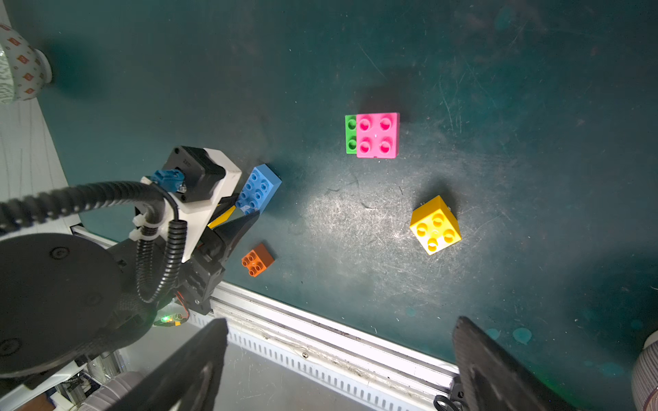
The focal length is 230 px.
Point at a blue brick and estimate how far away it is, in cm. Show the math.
Position in the image: (264, 182)
Edge pixels: (245, 183), (270, 199)
Size in pixels = sqrt((270 - 245)^2 + (199 - 183)^2) = 30 px
Actual size ≈ 3.6 cm
Depth = focal length * actual size / size in pixels = 230 * 3.6 / 30 = 27.6 cm
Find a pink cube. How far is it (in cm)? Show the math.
Position in the image: (378, 127)
Edge pixels: (356, 135), (398, 135)
Size in pixels = 398 - 356 = 42 px
Actual size ≈ 3.3 cm
Depth = focal length * actual size / size in pixels = 230 * 3.3 / 42 = 18.1 cm
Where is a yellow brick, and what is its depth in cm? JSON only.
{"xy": [435, 226], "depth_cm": 20.1}
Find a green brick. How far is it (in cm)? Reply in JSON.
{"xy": [348, 144], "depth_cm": 20.8}
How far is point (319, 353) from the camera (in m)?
0.356
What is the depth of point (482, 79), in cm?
19.4
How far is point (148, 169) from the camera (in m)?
0.391
